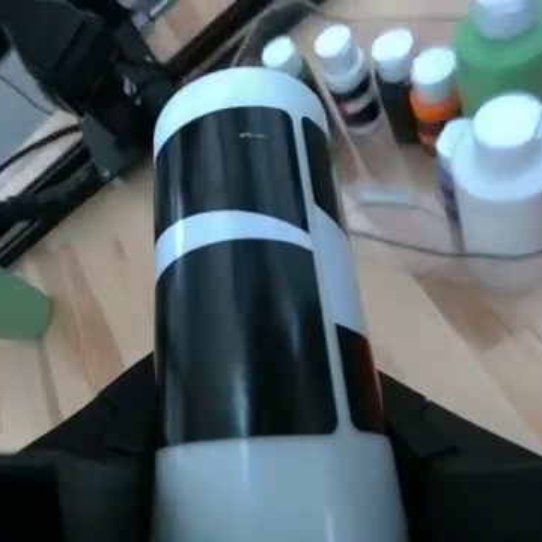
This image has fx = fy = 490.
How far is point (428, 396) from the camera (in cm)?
33.9
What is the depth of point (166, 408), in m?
0.07
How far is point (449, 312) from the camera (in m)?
0.35
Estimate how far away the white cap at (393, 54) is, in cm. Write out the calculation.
Real size ≈ 2.5 cm
Edges: (371, 54), (410, 54)
Apparent size = 410 − 371 = 39 px
Depth = focal length × real size / apparent size = 490 × 2.5 / 39 = 31.4 cm
